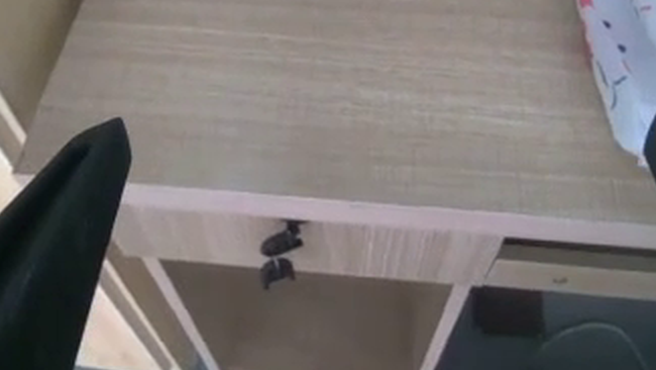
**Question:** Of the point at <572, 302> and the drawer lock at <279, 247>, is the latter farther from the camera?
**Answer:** No

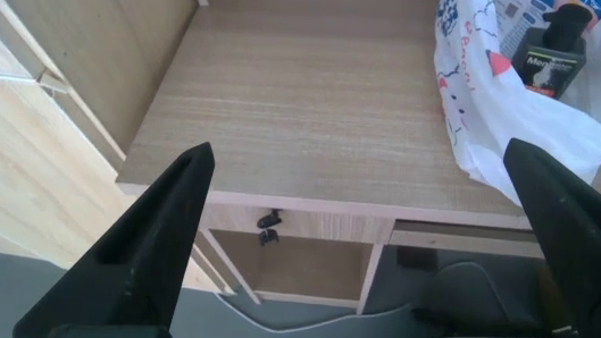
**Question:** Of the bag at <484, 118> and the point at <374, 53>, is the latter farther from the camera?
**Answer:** Yes

